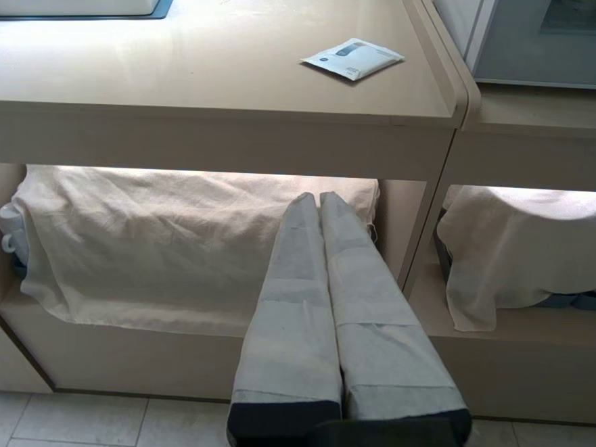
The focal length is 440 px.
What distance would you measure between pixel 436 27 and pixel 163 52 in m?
0.41

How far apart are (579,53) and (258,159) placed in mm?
414

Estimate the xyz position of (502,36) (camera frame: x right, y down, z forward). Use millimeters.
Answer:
(244, -224, 535)

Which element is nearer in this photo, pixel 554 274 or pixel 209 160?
pixel 209 160

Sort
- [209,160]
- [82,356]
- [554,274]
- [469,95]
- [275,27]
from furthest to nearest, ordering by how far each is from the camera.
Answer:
[82,356] > [554,274] > [275,27] > [209,160] > [469,95]

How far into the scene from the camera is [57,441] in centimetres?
107.9

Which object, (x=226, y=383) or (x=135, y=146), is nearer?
(x=135, y=146)

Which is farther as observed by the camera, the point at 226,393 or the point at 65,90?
the point at 226,393

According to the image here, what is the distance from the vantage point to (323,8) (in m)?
0.80

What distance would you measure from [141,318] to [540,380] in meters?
0.90

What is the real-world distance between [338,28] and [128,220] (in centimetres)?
52.8

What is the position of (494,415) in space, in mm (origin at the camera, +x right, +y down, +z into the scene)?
(504, 496, 1133)

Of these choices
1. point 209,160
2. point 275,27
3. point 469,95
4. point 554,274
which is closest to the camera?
point 469,95

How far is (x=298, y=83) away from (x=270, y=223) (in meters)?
0.31

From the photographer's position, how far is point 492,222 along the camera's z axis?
33.56 inches

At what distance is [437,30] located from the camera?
2.206 ft

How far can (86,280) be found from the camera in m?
0.90

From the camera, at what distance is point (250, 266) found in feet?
2.85

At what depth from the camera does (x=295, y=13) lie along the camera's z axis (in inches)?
30.81

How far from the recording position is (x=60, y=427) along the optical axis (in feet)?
3.62

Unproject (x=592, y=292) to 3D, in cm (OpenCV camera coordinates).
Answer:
(62.0, 14.6, 93.9)

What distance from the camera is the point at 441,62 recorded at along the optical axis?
0.59m

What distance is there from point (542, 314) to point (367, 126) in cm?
65.2
